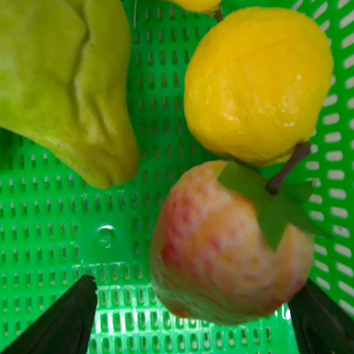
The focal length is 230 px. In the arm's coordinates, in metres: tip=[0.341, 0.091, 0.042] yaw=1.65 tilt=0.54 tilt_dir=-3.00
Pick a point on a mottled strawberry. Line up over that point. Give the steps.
Mottled strawberry: pixel (226, 243)
Going straight down, the gripper lands at: (188, 284)
Offset right in the picture ≈ 0.013 m
Offset up in the picture ≈ 0.023 m
Picture right, in the arm's axes = (cos(yaw), sin(yaw)) = (cos(1.65), sin(1.65)) = (-0.079, 0.997)
Picture up, in the arm's axes = (-sin(yaw), cos(yaw)) = (-0.997, -0.079)
Move = offset right · picture right + offset up · picture up = 0.013 · (-0.079, 0.997) + 0.023 · (-0.997, -0.079) = (-0.024, 0.011) m
New position = tip + move = (0.341, 0.091) + (-0.024, 0.011) = (0.317, 0.102) m
Distance to move = √((-0.024)² + 0.011²) = 0.026 m
Lined up before moving (within 0.02 m)? 0.026 ≥ 0.02, so no
